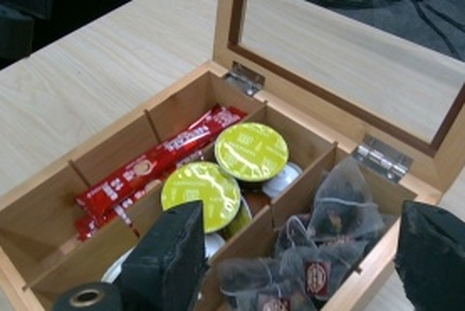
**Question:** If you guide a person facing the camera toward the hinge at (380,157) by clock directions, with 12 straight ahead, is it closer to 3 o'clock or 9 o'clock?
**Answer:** 9 o'clock

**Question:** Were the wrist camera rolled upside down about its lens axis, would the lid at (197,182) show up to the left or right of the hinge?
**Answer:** Right

